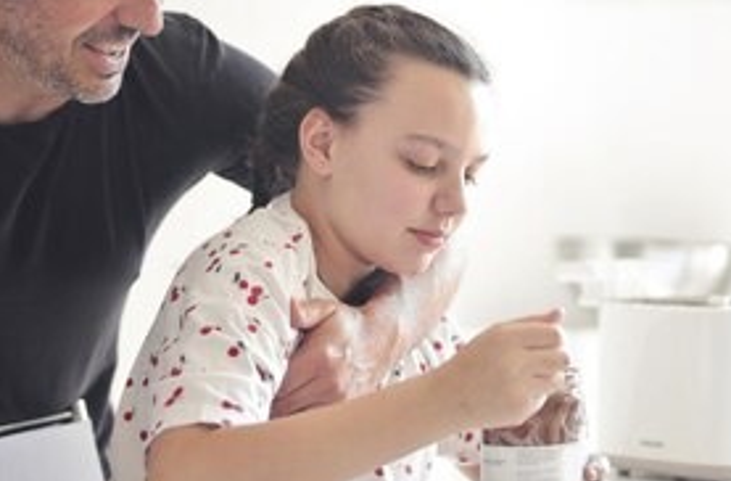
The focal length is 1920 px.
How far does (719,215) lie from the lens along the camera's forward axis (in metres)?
3.64

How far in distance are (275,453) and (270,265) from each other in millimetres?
231

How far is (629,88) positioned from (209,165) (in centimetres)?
162

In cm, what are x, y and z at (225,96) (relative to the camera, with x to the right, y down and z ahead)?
(-16, -17, 223)

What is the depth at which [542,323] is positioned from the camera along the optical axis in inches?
56.0

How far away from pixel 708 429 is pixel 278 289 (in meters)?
0.51

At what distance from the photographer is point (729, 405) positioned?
189 centimetres

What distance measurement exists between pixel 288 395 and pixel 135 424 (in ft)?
0.47

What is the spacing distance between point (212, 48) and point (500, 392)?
3.21 ft

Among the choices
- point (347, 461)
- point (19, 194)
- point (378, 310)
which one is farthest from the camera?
point (19, 194)

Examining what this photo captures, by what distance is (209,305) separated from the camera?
5.15 feet

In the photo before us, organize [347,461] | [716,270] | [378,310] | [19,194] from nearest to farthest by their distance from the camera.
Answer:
[347,461] < [378,310] < [19,194] < [716,270]

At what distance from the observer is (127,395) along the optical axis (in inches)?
68.2

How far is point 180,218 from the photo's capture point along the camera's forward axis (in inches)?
158

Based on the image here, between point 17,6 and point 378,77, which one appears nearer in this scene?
point 378,77

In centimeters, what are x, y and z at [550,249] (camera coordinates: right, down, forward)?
(36, 2, 376)

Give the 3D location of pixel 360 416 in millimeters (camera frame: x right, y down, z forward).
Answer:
(-4, 132, 1452)

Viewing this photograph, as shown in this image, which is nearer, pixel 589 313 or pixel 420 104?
pixel 420 104

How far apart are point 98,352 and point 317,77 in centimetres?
67

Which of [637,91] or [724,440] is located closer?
[724,440]

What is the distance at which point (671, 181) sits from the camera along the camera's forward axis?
3.67 meters

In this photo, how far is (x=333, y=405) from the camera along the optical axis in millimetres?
1503

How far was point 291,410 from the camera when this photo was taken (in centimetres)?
168
